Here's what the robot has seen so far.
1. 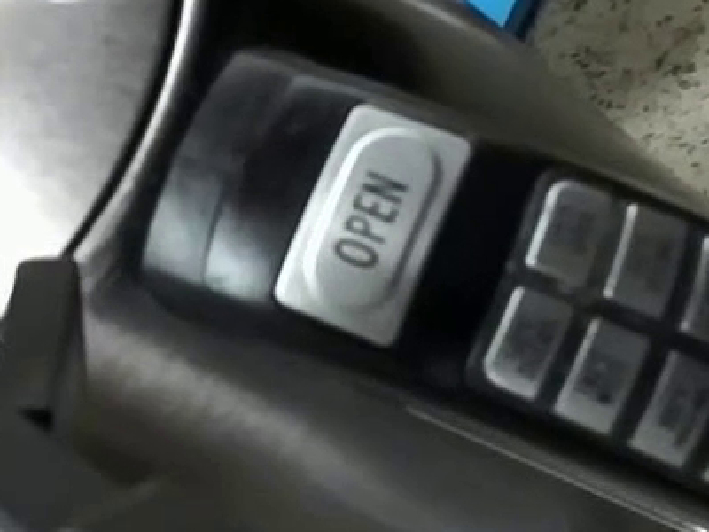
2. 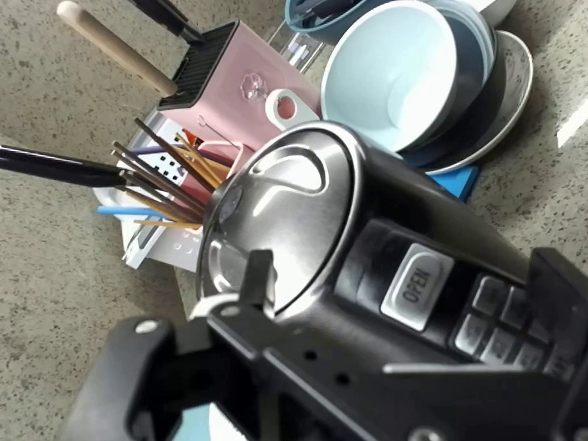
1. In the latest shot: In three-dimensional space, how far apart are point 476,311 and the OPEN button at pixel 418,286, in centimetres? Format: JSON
{"answer_cm": 2.2}
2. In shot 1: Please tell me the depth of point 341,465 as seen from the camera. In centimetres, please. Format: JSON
{"answer_cm": 17.4}
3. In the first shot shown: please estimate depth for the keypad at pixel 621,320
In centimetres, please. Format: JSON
{"answer_cm": 16.9}
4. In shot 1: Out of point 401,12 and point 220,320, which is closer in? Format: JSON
{"answer": "point 220,320"}
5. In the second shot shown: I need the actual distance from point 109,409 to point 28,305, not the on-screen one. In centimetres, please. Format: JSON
{"answer_cm": 50.8}
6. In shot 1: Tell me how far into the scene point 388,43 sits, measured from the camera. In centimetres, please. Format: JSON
{"answer_cm": 20.4}
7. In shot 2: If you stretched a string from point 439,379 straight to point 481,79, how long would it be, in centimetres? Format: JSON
{"answer_cm": 37.6}
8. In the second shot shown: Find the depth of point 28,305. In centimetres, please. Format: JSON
{"answer_cm": 52.1}
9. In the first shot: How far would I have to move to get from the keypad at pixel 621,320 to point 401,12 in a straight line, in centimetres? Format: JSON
{"answer_cm": 6.6}
